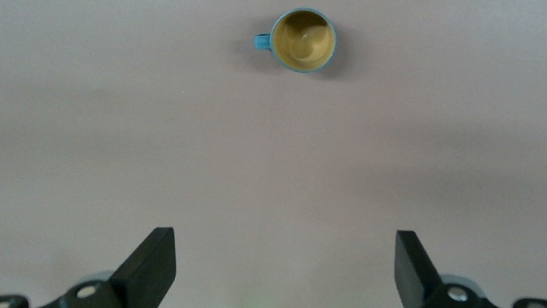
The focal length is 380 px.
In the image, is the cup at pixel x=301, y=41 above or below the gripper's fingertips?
above
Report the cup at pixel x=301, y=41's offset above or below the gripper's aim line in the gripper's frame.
up: 0.10 metres
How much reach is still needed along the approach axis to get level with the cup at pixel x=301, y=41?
0.42 metres
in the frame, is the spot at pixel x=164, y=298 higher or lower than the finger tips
lower
